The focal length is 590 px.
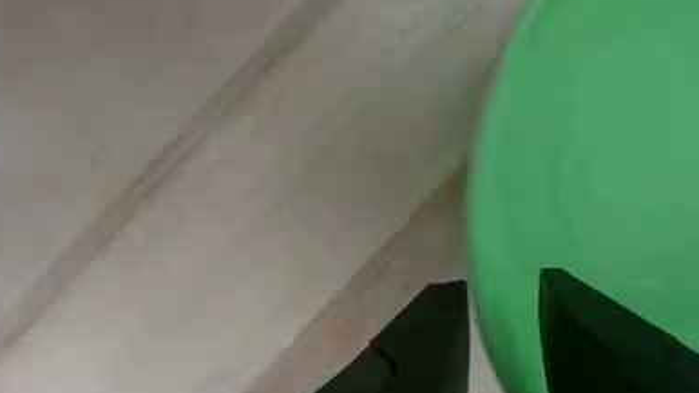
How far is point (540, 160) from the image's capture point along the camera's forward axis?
0.13m

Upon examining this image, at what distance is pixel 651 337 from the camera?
0.230 ft

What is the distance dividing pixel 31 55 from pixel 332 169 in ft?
0.20

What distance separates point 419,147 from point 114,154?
63 mm

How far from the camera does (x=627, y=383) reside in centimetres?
6.2

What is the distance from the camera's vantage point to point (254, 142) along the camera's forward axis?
0.13m

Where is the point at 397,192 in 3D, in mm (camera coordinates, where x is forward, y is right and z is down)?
(133, 11, -1)

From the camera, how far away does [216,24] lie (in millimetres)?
126

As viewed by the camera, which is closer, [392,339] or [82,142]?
[392,339]

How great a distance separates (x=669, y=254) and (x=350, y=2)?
9.8 cm

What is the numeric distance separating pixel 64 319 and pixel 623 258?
0.413 ft

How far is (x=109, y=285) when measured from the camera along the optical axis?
131 mm

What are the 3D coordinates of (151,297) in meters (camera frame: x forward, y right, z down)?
(0.132, -0.041, 0.021)

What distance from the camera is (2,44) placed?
4.86 inches

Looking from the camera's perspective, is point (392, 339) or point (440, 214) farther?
point (440, 214)

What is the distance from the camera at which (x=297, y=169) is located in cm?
13.1

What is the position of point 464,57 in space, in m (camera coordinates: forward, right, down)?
(0.131, 0.026, -0.032)

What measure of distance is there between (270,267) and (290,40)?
0.161 feet

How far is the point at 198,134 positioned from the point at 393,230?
0.153 feet

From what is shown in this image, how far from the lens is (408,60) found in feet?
0.43
